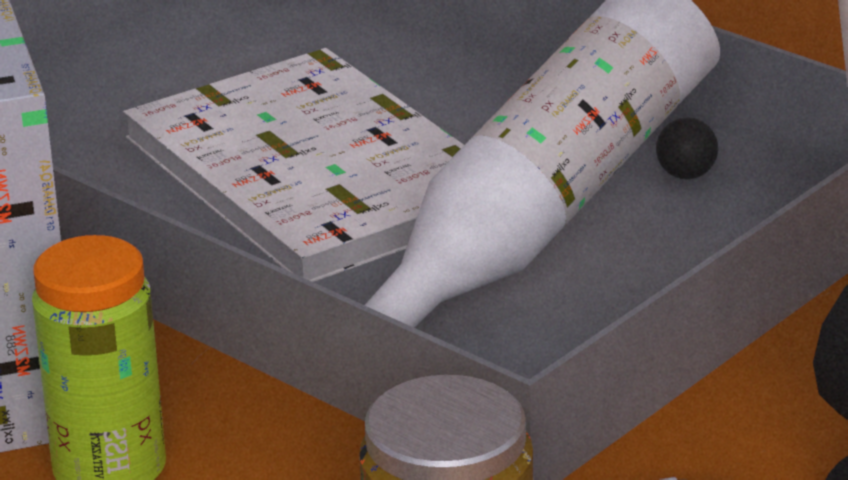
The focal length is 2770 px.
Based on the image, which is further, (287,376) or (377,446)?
(287,376)

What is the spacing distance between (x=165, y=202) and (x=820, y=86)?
16.69 inches

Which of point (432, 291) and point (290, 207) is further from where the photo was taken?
point (290, 207)

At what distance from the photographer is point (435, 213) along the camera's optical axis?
5.252 ft

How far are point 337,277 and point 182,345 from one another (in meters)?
0.112

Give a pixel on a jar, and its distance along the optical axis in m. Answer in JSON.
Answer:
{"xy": [98, 360], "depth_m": 1.449}

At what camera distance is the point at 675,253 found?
5.572 ft

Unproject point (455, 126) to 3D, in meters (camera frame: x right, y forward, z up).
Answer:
(0.021, 1.847, 0.076)

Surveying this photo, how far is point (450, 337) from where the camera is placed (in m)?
1.624

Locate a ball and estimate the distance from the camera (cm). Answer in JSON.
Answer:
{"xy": [687, 148], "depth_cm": 175.2}

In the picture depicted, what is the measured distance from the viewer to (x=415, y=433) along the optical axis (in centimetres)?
135.8

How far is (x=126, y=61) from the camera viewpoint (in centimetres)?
194.4

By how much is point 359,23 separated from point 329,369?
483 millimetres

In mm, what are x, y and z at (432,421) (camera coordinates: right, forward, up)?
(4, 1367, -90)

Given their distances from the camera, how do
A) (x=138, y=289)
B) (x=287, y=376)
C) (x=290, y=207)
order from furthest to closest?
(x=290, y=207) → (x=287, y=376) → (x=138, y=289)

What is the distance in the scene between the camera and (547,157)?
160.8cm

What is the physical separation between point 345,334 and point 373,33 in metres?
0.478

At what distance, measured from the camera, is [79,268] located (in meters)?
1.447

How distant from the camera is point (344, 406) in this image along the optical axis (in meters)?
1.564
